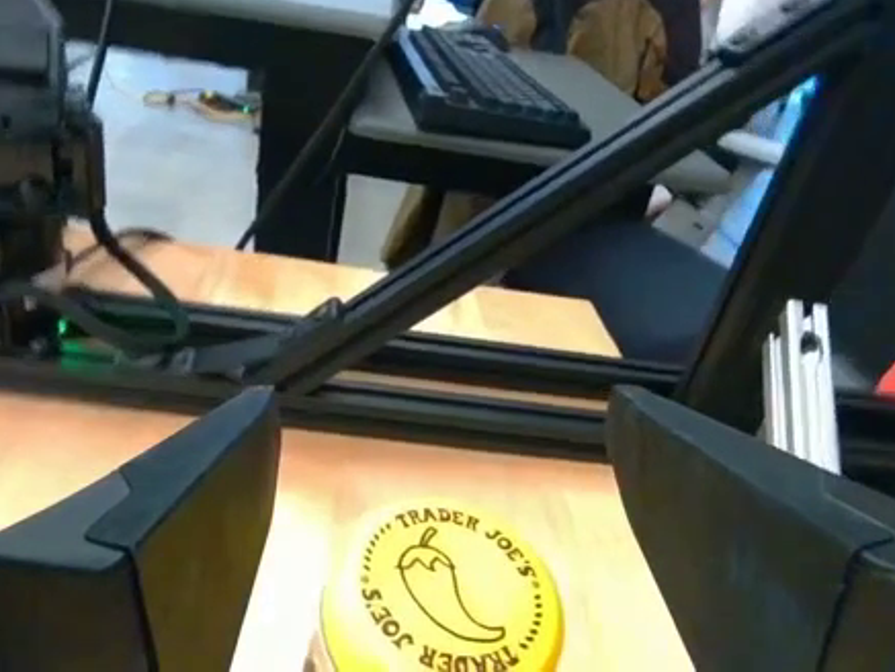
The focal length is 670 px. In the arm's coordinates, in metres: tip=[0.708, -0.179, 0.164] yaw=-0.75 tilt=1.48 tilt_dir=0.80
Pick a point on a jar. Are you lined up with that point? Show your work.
Jar: pixel (445, 595)
Spot straight below the gripper: (398, 597)
Gap right in the picture ≈ 0.009 m
Gap up in the picture ≈ 0.001 m
Picture right, in the arm's axes = (cos(yaw), sin(yaw)) = (cos(-0.75), sin(-0.75)) = (0.732, -0.682)
Picture up, in the arm's axes = (-sin(yaw), cos(yaw)) = (0.682, 0.732)
Move = gap right * picture right + gap up * picture up = 0.009 * (0.732, -0.682) + 0.001 * (0.682, 0.732) = (0.007, -0.005) m
Goal = tip + move = (0.708, -0.179) + (0.007, -0.005) = (0.715, -0.184) m
Distance to move = sqrt(0.007^2 + (-0.005)^2) = 0.009 m
Lined up (within 0.02 m)? 0.009 < 0.02, so yes
